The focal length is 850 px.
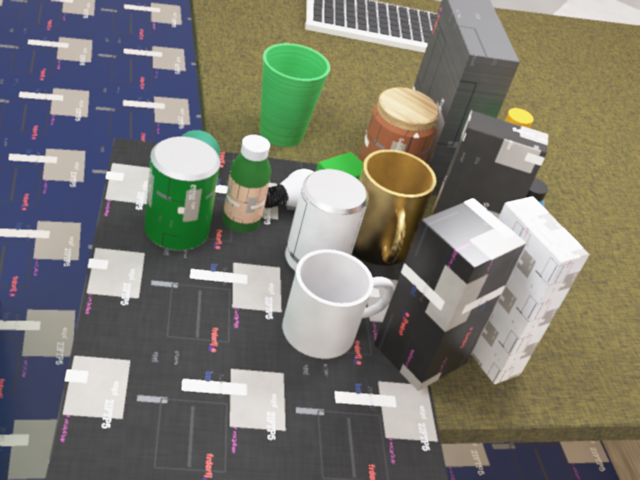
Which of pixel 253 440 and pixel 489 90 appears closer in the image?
pixel 253 440

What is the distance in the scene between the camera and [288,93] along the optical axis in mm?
1078

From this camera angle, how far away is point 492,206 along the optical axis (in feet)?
3.140

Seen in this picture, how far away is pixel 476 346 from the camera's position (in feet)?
3.025

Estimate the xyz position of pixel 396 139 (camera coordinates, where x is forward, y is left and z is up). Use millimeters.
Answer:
(1042, -94, 123)

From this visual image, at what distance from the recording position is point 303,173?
1.031 meters

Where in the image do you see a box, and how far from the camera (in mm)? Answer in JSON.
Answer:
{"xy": [447, 291], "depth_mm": 797}

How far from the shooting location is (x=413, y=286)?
833 millimetres

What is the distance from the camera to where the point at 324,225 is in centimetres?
90.8

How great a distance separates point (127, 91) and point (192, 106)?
0.210 metres

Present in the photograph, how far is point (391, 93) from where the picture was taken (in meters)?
1.064

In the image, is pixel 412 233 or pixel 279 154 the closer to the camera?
pixel 412 233

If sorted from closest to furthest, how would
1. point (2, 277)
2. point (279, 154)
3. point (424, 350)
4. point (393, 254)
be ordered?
point (424, 350), point (393, 254), point (279, 154), point (2, 277)

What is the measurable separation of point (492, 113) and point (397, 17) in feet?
1.567

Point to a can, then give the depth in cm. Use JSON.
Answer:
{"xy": [181, 193], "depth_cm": 89.7}

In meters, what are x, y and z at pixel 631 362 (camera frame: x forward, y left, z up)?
(0.977, -0.359, -0.141)

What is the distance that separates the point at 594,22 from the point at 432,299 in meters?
1.063

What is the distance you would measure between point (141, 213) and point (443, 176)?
15.49 inches

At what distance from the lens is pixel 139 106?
2.654 m
